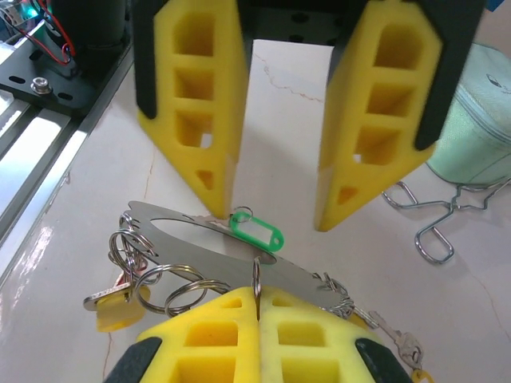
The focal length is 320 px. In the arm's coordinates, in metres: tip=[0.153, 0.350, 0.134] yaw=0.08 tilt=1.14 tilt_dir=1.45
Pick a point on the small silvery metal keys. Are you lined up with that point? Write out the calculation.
Small silvery metal keys: pixel (399, 345)
Spot straight below the gripper: (176, 360)
Offset right in the picture ~ 0.174 m
Offset up in the picture ~ 0.020 m
Picture right, in the arm's axes = (cos(yaw), sin(yaw)) = (cos(0.08), sin(0.08)) = (0.997, 0.080)
Picture up, in the arm's axes = (-sin(yaw), cos(yaw)) = (-0.080, 0.997)
Move = offset right * picture right + offset up * picture up = 0.174 * (0.997, 0.080) + 0.020 * (-0.080, 0.997) = (0.172, 0.034) m
Target = tip + move = (0.153, 0.350) + (0.172, 0.034) = (0.325, 0.384) m
Length of the move = sqrt(0.172**2 + 0.034**2) = 0.175 m
Lined up (within 0.02 m)? 0.175 >= 0.02, so no
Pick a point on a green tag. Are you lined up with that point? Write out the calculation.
Green tag: pixel (257, 231)
Spot straight below the gripper: (176, 360)
Offset right in the picture ~ 0.052 m
Offset up in the picture ~ 0.097 m
Picture right, in the arm's axes = (cos(yaw), sin(yaw)) = (cos(0.08), sin(0.08)) = (0.997, 0.080)
Picture up, in the arm's axes = (-sin(yaw), cos(yaw)) = (-0.080, 0.997)
Move = offset right * picture right + offset up * picture up = 0.052 * (0.997, 0.080) + 0.097 * (-0.080, 0.997) = (0.044, 0.101) m
Target = tip + move = (0.153, 0.350) + (0.044, 0.101) = (0.197, 0.451) m
Length of the move = sqrt(0.044**2 + 0.101**2) = 0.110 m
Lined up (within 0.02 m)? 0.110 >= 0.02, so no
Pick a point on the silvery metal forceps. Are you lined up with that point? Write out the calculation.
Silvery metal forceps: pixel (452, 207)
Spot straight below the gripper: (176, 360)
Offset right in the picture ~ 0.309 m
Offset up in the picture ~ 0.183 m
Picture right, in the arm's axes = (cos(yaw), sin(yaw)) = (cos(0.08), sin(0.08)) = (0.997, 0.080)
Picture up, in the arm's axes = (-sin(yaw), cos(yaw)) = (-0.080, 0.997)
Move = offset right * picture right + offset up * picture up = 0.309 * (0.997, 0.080) + 0.183 * (-0.080, 0.997) = (0.293, 0.207) m
Target = tip + move = (0.153, 0.350) + (0.293, 0.207) = (0.446, 0.557) m
Length of the move = sqrt(0.293**2 + 0.207**2) = 0.359 m
Lined up (within 0.02 m)? 0.359 >= 0.02, so no
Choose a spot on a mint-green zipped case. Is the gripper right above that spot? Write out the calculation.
Mint-green zipped case: pixel (479, 120)
Spot straight below the gripper: (176, 360)
Offset right in the picture ~ 0.292 m
Offset up in the picture ~ 0.251 m
Picture right, in the arm's axes = (cos(yaw), sin(yaw)) = (cos(0.08), sin(0.08)) = (0.997, 0.080)
Picture up, in the arm's axes = (-sin(yaw), cos(yaw)) = (-0.080, 0.997)
Move = offset right * picture right + offset up * picture up = 0.292 * (0.997, 0.080) + 0.251 * (-0.080, 0.997) = (0.271, 0.274) m
Target = tip + move = (0.153, 0.350) + (0.271, 0.274) = (0.424, 0.624) m
Length of the move = sqrt(0.271**2 + 0.274**2) = 0.385 m
Lined up (within 0.02 m)? 0.385 >= 0.02, so no
